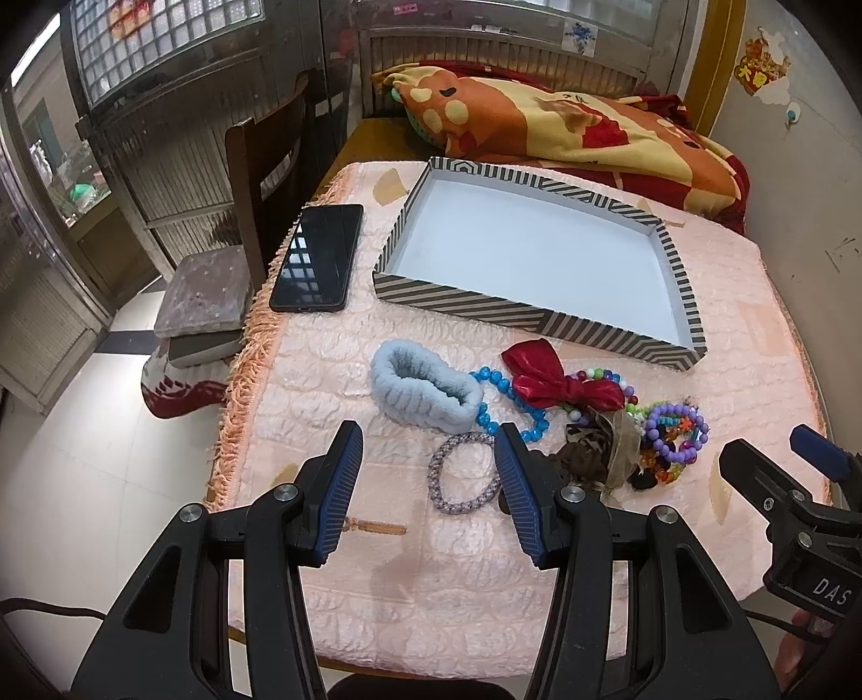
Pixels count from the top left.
> Pick the item nearer the photo's left edge: the black phone or the red bow?
the black phone
> If you traced a finger across the picture starting from its right side, would it hit the red bow after the black phone?
no
